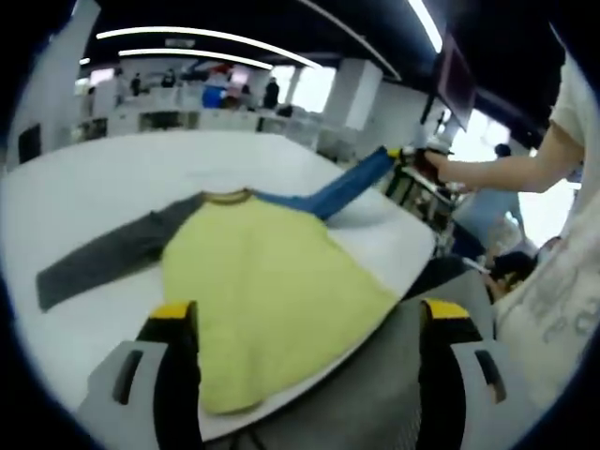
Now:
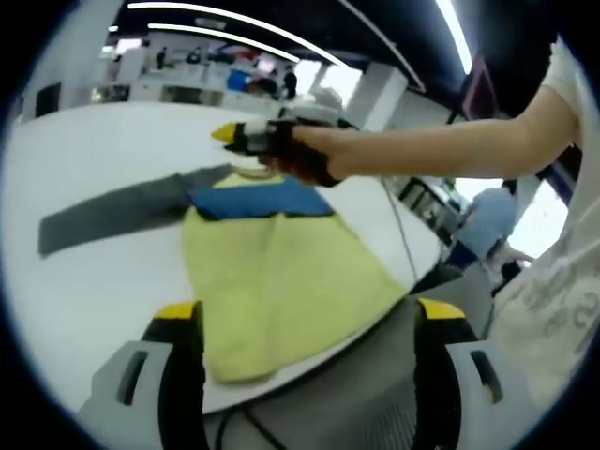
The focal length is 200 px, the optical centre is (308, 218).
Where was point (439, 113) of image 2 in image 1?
[417, 100]
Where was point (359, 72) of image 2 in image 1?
[333, 70]
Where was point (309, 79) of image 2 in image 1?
[285, 84]
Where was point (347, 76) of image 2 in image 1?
[322, 76]
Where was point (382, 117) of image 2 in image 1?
[361, 113]
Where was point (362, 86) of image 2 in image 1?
[337, 84]
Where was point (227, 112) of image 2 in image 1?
[203, 133]
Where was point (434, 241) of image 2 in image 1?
[427, 235]
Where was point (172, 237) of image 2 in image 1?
[154, 278]
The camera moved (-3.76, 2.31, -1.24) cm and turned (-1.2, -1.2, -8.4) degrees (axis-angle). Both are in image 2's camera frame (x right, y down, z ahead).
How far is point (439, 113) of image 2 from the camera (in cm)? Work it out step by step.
In image 1: (417, 100)
Lens distortion: too large to triangulate
Depth ~ 372.7 cm
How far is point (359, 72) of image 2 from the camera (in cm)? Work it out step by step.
In image 1: (333, 70)
Lens distortion: too large to triangulate
Depth ~ 495.3 cm
